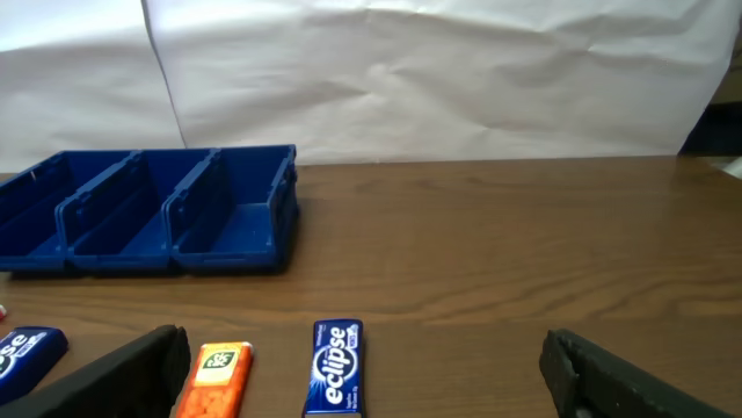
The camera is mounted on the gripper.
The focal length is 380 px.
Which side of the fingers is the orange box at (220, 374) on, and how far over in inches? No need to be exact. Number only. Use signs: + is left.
4

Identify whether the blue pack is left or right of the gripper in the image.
left

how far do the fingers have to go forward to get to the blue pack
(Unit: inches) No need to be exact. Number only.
4

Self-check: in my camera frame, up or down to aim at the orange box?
down

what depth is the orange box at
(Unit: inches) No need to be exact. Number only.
10

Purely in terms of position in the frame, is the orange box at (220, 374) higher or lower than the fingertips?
lower

